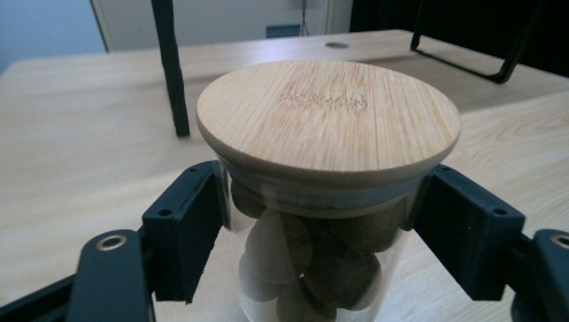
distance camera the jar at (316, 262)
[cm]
7.4 cm
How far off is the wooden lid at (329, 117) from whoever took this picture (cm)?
7.0 cm
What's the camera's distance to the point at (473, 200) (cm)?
7.5 cm
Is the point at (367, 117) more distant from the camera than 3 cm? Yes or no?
yes
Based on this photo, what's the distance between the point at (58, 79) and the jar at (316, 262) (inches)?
18.9 in
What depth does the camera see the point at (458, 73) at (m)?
0.489 m
